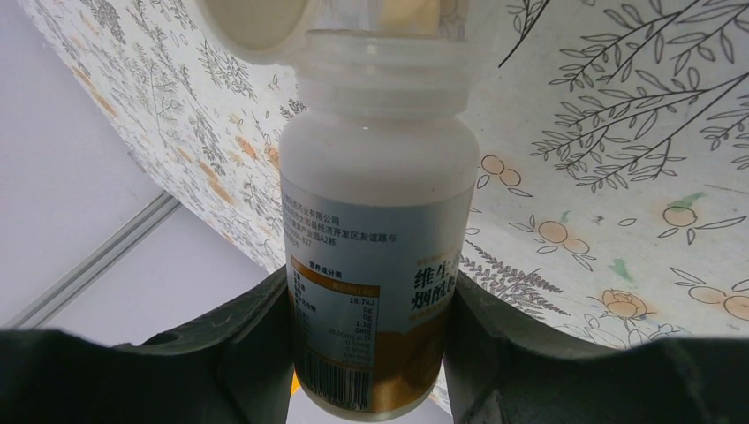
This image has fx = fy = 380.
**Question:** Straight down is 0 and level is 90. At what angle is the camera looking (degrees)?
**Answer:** 65 deg

